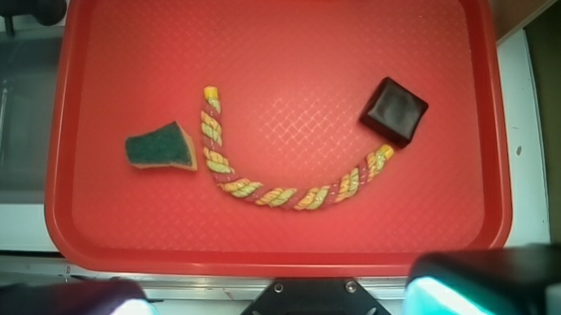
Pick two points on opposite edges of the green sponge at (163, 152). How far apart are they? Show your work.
Real size ≈ 5.2 cm
Edges: (130, 164), (191, 143)
Size in pixels = sqrt((191 - 130)^2 + (164 - 143)^2) = 65 px
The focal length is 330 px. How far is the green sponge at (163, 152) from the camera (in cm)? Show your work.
Distance = focal length * real size / size in pixels = 330 * 5.2 / 65 = 26.4 cm
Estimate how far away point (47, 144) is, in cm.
29.0
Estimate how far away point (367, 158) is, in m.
0.289
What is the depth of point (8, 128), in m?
0.291
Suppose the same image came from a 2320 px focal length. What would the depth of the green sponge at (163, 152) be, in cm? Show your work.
Distance = focal length * real size / size in pixels = 2320 * 5.2 / 65 = 185.6 cm
